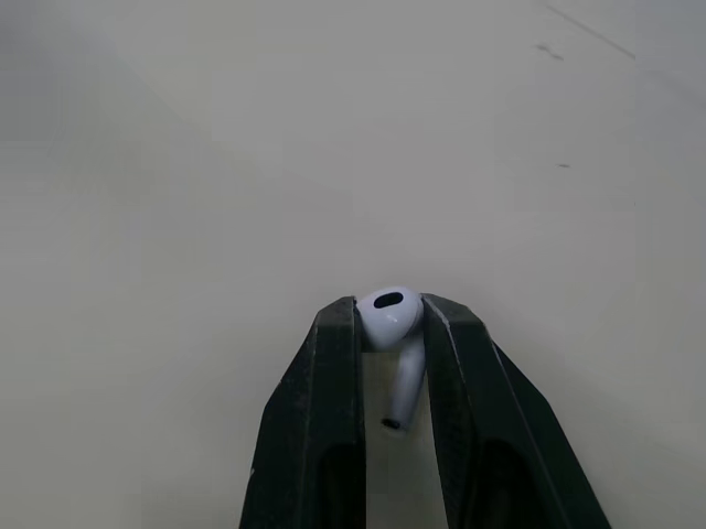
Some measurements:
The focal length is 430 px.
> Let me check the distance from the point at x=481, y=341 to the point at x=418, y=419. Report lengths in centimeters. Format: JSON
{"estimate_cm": 3.1}
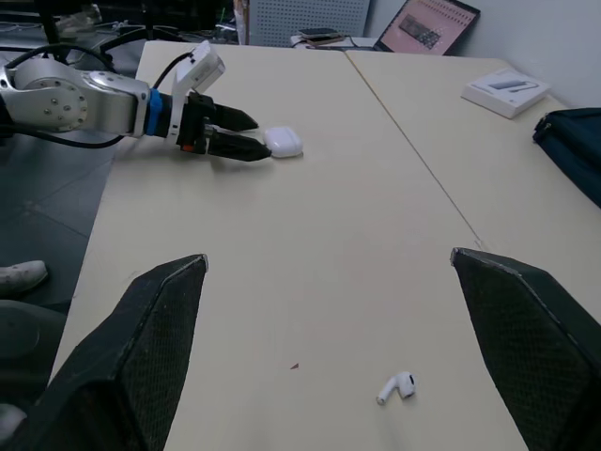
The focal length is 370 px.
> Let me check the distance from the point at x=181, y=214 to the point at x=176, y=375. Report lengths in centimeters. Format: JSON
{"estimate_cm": 31.2}
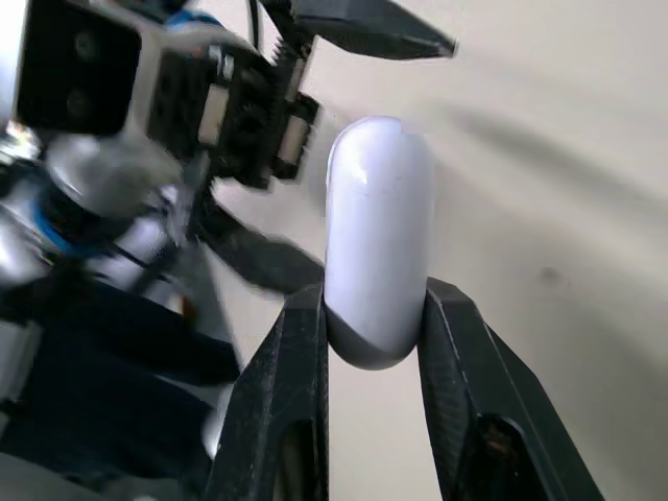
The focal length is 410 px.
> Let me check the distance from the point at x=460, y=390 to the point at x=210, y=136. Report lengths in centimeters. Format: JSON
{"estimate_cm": 12.6}
